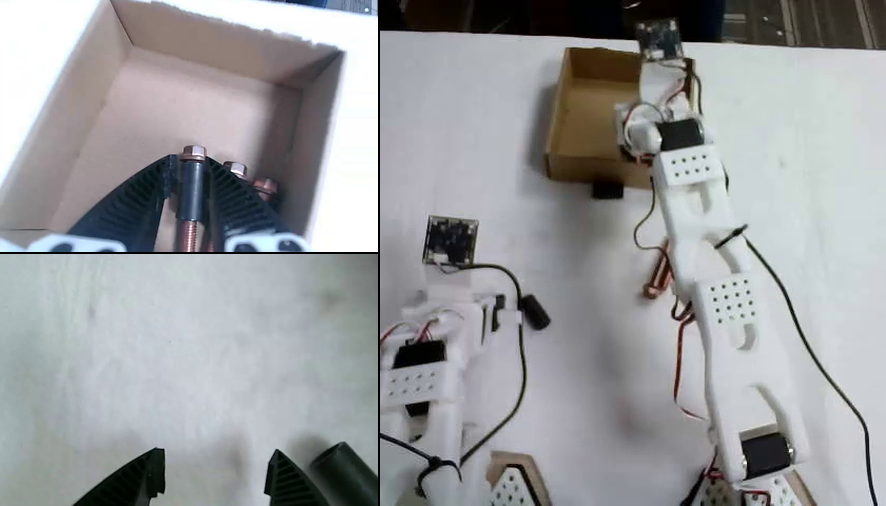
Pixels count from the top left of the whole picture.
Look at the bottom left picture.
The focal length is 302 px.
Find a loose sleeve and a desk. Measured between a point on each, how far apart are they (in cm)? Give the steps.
Loose sleeve: pixel (357, 484), depth ≈ 12.6 cm
Desk: pixel (166, 355), depth ≈ 15.6 cm
Gap in the image plane ≈ 10.0 cm
Depth gap = 15.6 − 12.6 = 3.0 cm
Straight-line distance = √(gap in the image plane² + depth gap²) = √(10.0² + 3.0²) = 10.4 cm
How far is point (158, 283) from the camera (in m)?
0.17
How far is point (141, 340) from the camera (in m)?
0.16
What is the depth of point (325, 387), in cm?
14.2
